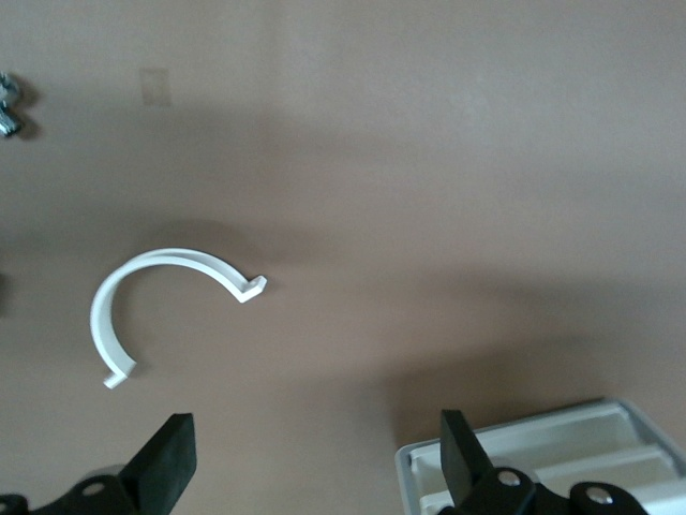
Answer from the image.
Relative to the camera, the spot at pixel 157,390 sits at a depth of 18 inches.
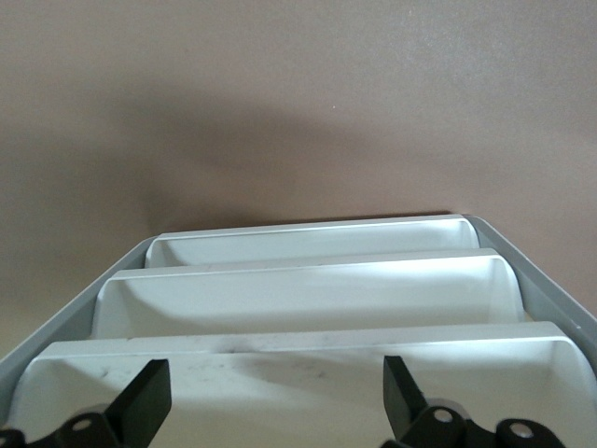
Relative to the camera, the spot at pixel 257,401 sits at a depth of 7 inches.
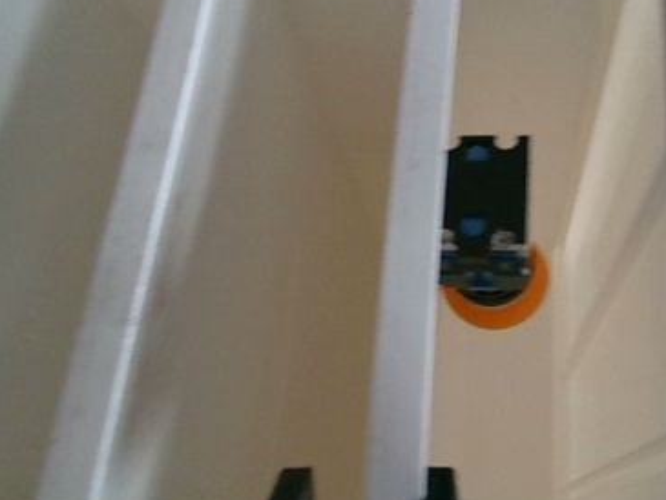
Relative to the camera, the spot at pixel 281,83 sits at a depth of 10 inches.
